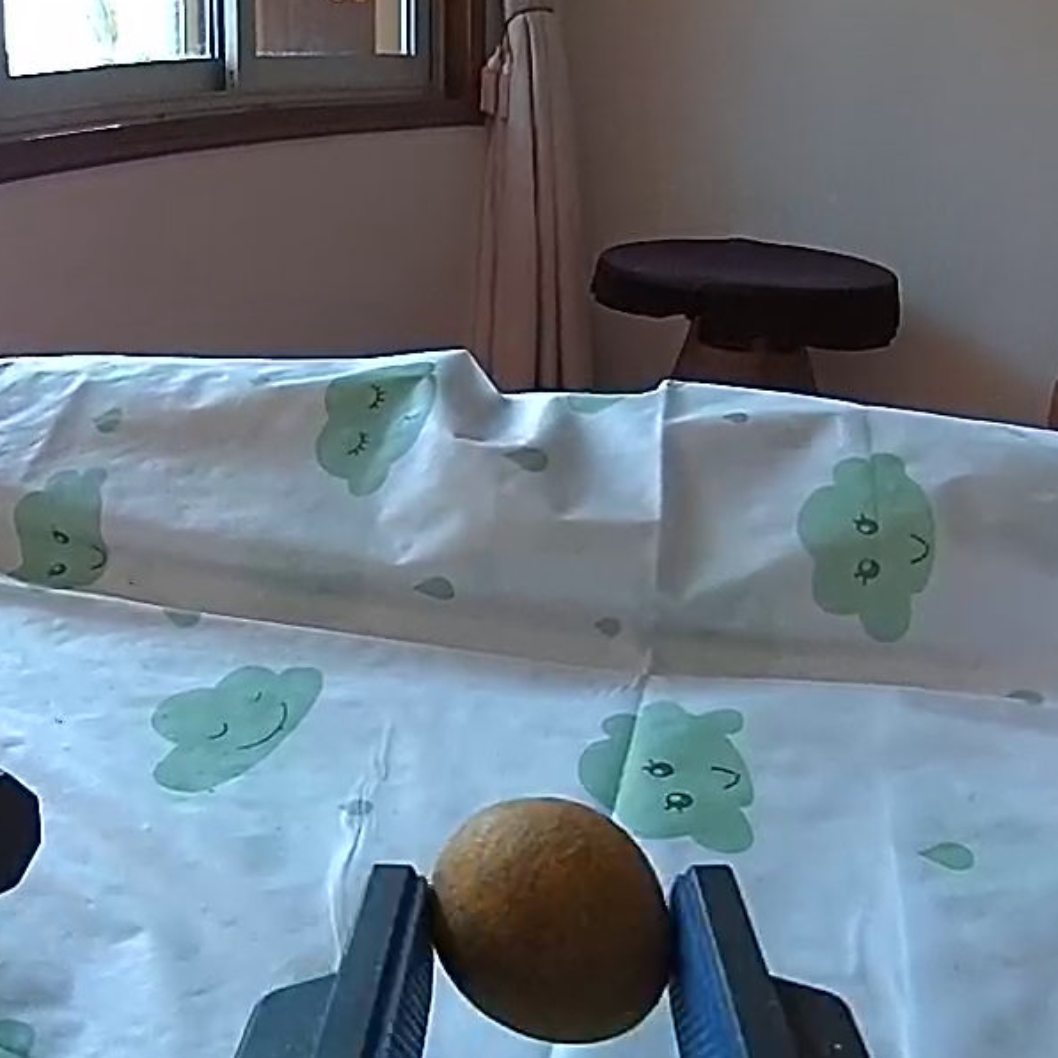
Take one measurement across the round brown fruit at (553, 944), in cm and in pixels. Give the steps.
Actual size ~ 2.7 cm
Endpoints: (542, 799), (561, 1040)
Apparent size = sqrt((561 - 542)**2 + (1040 - 799)**2) = 242 px
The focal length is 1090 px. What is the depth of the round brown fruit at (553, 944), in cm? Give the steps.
Depth = focal length * actual size / apparent size = 1090 * 2.7 / 242 = 12.2 cm
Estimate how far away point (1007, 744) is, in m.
0.293
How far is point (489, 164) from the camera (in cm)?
224.7
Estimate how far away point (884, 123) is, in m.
2.104
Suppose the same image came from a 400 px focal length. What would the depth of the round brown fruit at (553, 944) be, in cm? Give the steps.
Depth = focal length * actual size / apparent size = 400 * 2.7 / 242 = 4.5 cm
